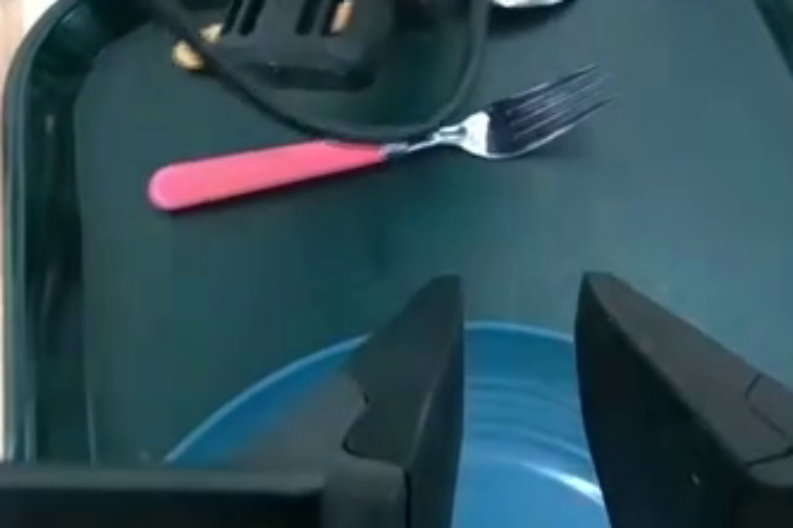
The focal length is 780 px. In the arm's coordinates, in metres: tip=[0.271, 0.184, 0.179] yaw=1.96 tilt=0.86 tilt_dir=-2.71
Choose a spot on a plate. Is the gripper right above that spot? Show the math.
Plate: at (488, 400)
Going straight down, the gripper lands at: (497, 479)
Error right in the image ≈ -0.003 m
Error up in the image ≈ 0.025 m
Image right, in the arm's axes = (cos(yaw), sin(yaw)) = (cos(1.96), sin(1.96)) = (-0.379, 0.925)
Image up, in the arm's axes = (-sin(yaw), cos(yaw)) = (-0.925, -0.379)
Move = error right * image right + error up * image up = -0.003 * (-0.379, 0.925) + 0.025 * (-0.925, -0.379) = (-0.022, -0.012) m
New position = tip + move = (0.271, 0.184) + (-0.022, -0.012) = (0.249, 0.172) m
Distance to move = sqrt((-0.022)^2 + (-0.012)^2) = 0.025 m
Lined up (within 0.02 m)? 0.025 >= 0.02, so no
